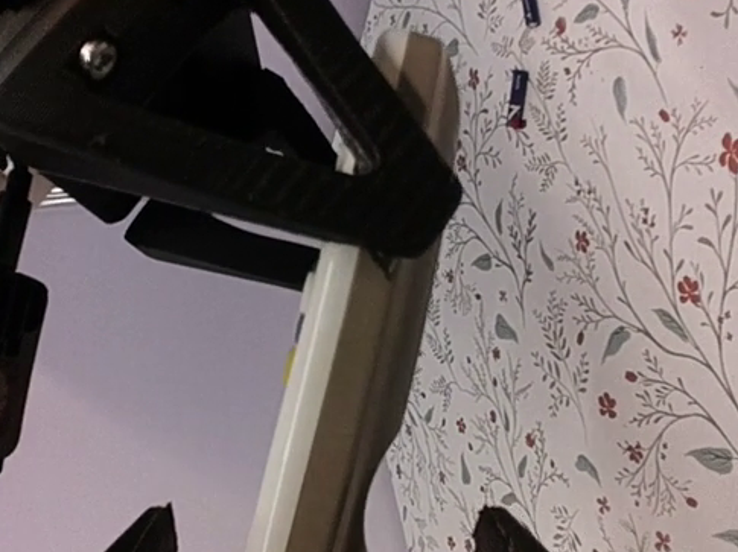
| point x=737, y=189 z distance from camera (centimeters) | 20 |
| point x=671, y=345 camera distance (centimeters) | 25 |
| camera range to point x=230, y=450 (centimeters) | 65 |
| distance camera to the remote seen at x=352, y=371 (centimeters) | 8 |
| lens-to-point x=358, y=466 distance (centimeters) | 8 |
